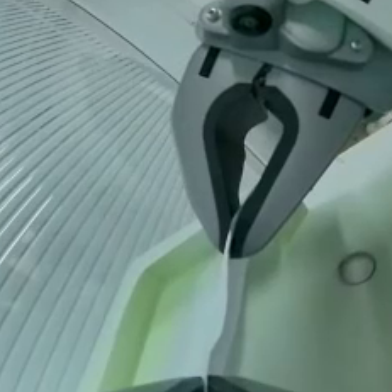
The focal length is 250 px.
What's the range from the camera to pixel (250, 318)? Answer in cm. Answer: 18.7 centimetres
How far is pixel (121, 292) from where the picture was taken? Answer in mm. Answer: 282 millimetres
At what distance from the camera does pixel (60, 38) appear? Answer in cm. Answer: 53.2 centimetres
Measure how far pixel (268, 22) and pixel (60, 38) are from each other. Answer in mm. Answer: 616 millimetres
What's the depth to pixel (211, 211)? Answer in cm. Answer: 14.2 centimetres
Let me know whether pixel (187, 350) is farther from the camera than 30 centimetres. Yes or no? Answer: no
